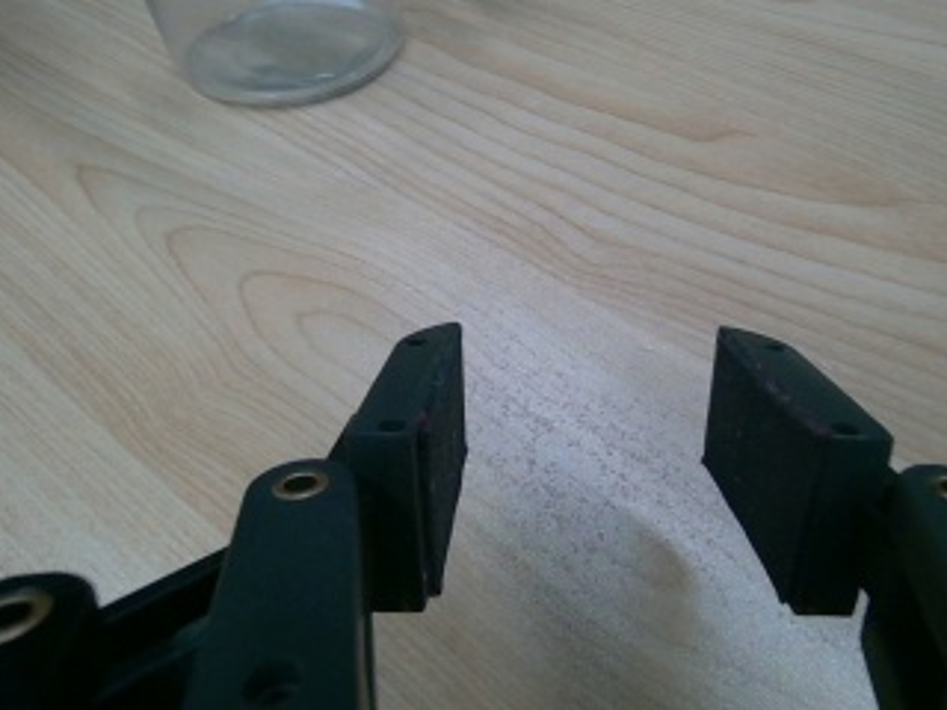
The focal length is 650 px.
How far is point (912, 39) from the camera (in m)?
0.231
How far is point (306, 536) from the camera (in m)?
0.061
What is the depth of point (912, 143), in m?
0.195
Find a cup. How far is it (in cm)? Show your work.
Location: (267, 51)
Endpoints: (173, 53), (395, 53)
Span in the image = 395 - 173 = 222 px
True span ≈ 7.0 cm
Depth = focal length × true span / span in the image = 650 × 7.0 / 222 = 20.5 cm
